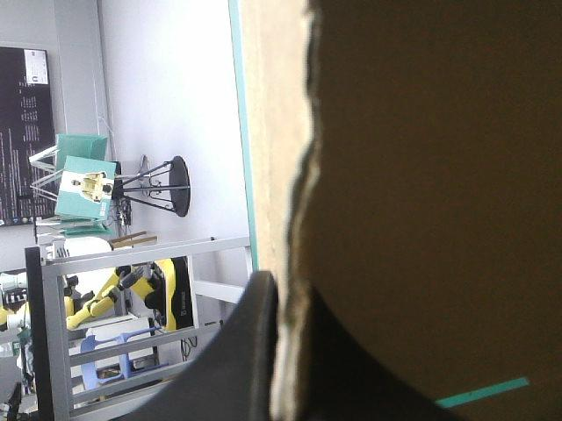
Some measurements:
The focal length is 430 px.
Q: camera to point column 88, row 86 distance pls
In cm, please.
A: 438.0 cm
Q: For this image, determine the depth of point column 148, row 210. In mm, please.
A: 3803 mm
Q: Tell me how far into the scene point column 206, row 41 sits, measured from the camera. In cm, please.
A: 274.2 cm
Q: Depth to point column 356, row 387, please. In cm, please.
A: 6.6 cm
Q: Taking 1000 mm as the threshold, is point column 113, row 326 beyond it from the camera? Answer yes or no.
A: Yes
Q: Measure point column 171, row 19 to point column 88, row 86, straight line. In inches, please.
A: 64.7 in
